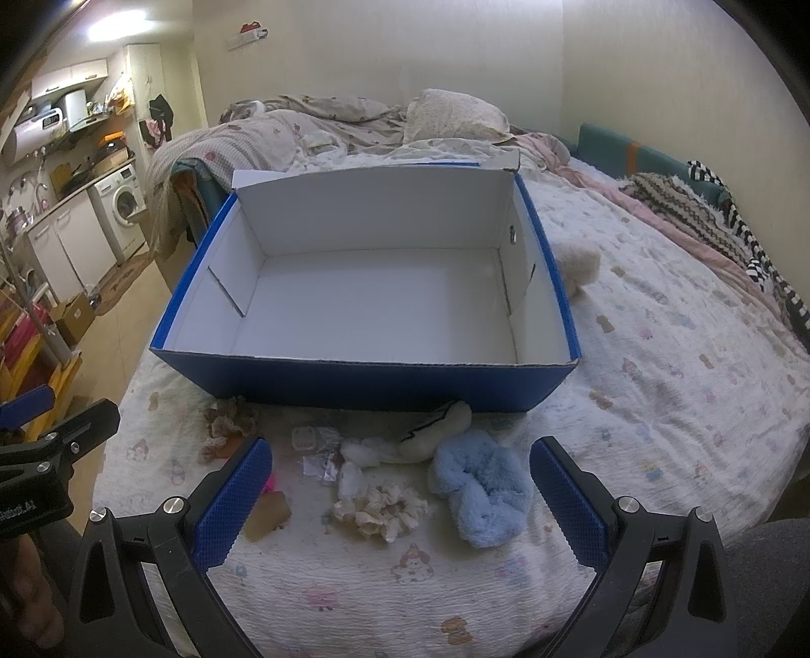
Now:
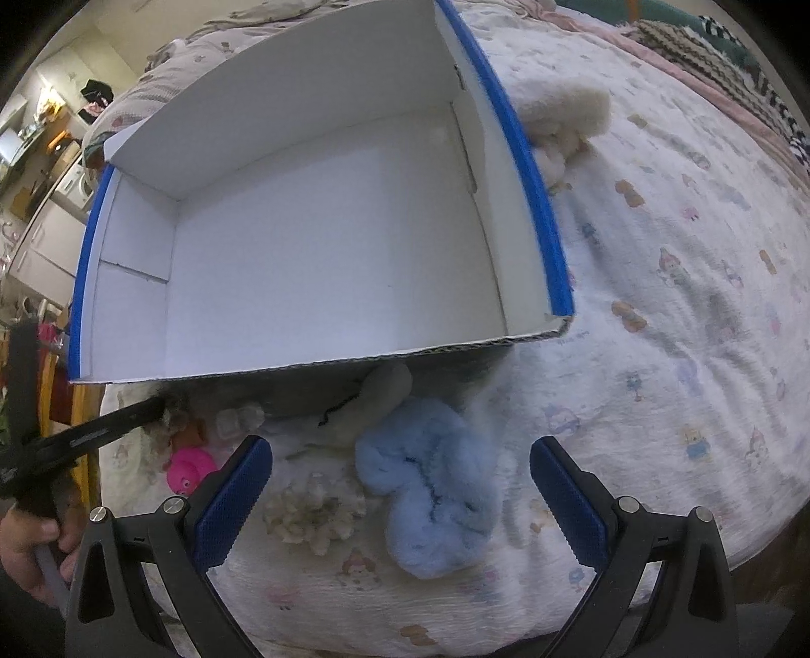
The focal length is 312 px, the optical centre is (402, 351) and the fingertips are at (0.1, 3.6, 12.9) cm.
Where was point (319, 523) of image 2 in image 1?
[389, 517]
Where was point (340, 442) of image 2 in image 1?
[417, 454]
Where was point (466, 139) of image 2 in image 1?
[507, 279]
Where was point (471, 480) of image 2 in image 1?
[516, 473]
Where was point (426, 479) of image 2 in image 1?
[481, 480]
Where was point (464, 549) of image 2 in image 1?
[514, 520]
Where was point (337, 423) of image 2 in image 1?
[421, 437]
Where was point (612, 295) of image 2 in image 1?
[589, 387]
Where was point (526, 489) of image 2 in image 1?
[541, 498]
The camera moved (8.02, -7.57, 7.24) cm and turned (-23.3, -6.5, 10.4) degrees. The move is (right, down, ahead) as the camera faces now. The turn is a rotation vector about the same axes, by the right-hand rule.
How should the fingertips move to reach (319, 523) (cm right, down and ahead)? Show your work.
In image 1: (389, 517)
Lens distortion: significant, but it mostly cancels in the depth
Without the rotation = (389, 517) rotated by (23.3, 6.5, -10.4) degrees = (440, 374)
Parallax in y = 374 − 523 = -149 px
Pixels from centre = 374 − 351 = 23 px
Depth = (focal length × move down − pixels from centre × move ahead) / parallax = (312 × (-7.57) − 23 × 7.24) / (-149) = (-2361.84 − 166.52) / (-149) = -2528.36 / (-149) = 17.0 cm
Right of the camera ≈ -5.3 cm
Down from the camera ≈ 10.8 cm
From the fingertips = (right, down, depth) − fingertips = (-5.3, 10.8, 17.0) − (0.1, 3.6, 12.9) = (-5.4, 7.2, 4.1) cm
Would closing now pinch that exact spot? no
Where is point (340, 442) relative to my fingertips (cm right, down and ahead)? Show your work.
In image 1: (417, 454)
Lens distortion: small
Without the rotation = (417, 454) rotated by (23.3, 6.5, -10.4) degrees = (458, 317)
Parallax in y = 317 − 442 = -125 px
Pixels from centre = 317 − 351 = -34 px
Depth = (focal length × move down − pixels from centre × move ahead) / parallax = (312 × (-7.57) − (-34) × 7.24) / (-125) = (-2361.84 − (-246.16)) / (-125) = -2115.68 / (-125) = 16.9 cm
Right of the camera ≈ -3.5 cm
Down from the camera ≈ 5.2 cm
From the fingertips = (right, down, depth) − fingertips = (-3.5, 5.2, 16.9) − (0.1, 3.6, 12.9) = (-3.6, 1.6, 4.0) cm
Would closing now pinch that exact spot? no
